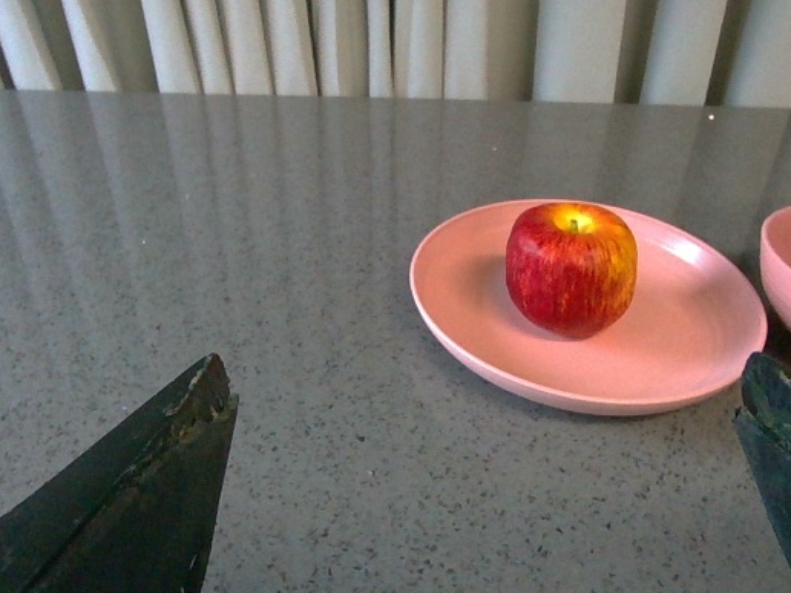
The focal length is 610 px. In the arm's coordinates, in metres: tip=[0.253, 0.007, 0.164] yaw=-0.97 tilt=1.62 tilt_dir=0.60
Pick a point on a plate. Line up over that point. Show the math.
Plate: at (604, 371)
Going straight down, the gripper lands: below the picture
Offset right in the picture: about 0.092 m
Offset up in the picture: about 0.166 m
Picture right, in the arm's axes = (cos(yaw), sin(yaw)) = (cos(-0.97), sin(-0.97)) = (0.565, -0.825)
Picture up, in the arm's axes = (-sin(yaw), cos(yaw)) = (0.825, 0.565)
Move = offset right * picture right + offset up * picture up = 0.092 * (0.565, -0.825) + 0.166 * (0.825, 0.565) = (0.189, 0.018) m
Target = tip + move = (0.253, 0.007) + (0.189, 0.018) = (0.442, 0.025) m
Length of the move = sqrt(0.189^2 + 0.018^2) = 0.190 m
Lined up before the move (within 0.02 m)? 0.190 >= 0.02, so no
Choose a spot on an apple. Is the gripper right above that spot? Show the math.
Apple: at (572, 267)
Going straight down, the gripper lands: below the picture
Offset right in the picture: about 0.070 m
Offset up in the picture: about 0.179 m
Picture right, in the arm's axes = (cos(yaw), sin(yaw)) = (cos(-0.97), sin(-0.97)) = (0.565, -0.825)
Picture up, in the arm's axes = (-sin(yaw), cos(yaw)) = (0.825, 0.565)
Move = offset right * picture right + offset up * picture up = 0.070 * (0.565, -0.825) + 0.179 * (0.825, 0.565) = (0.187, 0.043) m
Target = tip + move = (0.253, 0.007) + (0.187, 0.043) = (0.440, 0.050) m
Length of the move = sqrt(0.187^2 + 0.043^2) = 0.192 m
Lined up (within 0.02 m)? 0.192 >= 0.02, so no
